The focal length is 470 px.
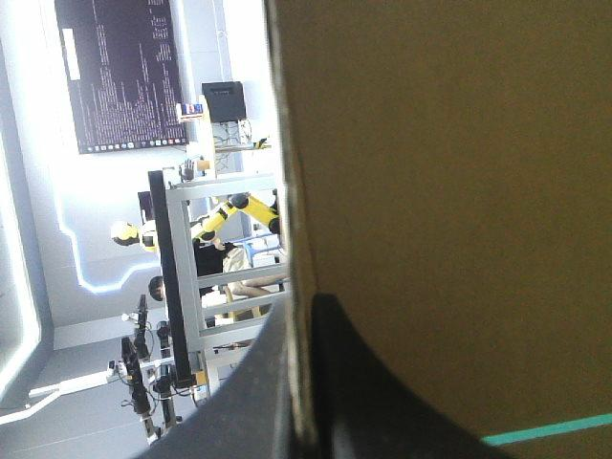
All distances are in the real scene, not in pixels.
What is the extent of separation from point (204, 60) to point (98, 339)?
9.954 ft

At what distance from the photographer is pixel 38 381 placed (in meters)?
4.37

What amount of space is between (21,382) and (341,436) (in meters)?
5.11

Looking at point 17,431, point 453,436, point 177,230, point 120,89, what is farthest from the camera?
point 120,89

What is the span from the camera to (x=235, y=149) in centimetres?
450.0

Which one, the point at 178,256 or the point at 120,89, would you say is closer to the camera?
the point at 178,256

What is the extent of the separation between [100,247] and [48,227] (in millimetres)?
509

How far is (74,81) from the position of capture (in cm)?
449.0

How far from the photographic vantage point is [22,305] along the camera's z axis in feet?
14.21

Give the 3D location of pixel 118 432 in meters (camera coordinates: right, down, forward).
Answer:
(-1.339, 1.655, 3.481)

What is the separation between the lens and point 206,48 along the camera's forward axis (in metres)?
4.76

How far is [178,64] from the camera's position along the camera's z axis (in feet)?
15.39

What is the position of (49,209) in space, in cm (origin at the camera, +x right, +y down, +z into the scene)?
(-243.3, 3.9, 459.6)

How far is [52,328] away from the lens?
475.3 cm

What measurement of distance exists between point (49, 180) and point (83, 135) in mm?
537

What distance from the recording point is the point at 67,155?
456.7cm

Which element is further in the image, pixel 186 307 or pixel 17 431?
pixel 17 431

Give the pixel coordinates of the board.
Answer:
(440, 192)
